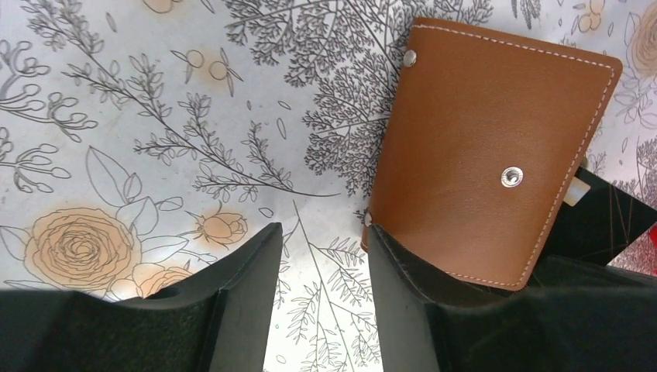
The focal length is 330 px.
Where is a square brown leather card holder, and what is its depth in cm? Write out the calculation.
Location: (503, 97)
Edges: (386, 131), (571, 177)
Span in the image = √((571 − 386)² + (177 − 131)²) = 191 px
Real span ≈ 7.9 cm
Distance from the camera = focal length × real span / span in the image = 330 × 7.9 / 191 = 13.6 cm
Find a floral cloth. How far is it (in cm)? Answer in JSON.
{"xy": [194, 110], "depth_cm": 13.0}
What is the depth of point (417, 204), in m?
0.145
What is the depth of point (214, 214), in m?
0.147
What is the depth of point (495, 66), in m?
0.125
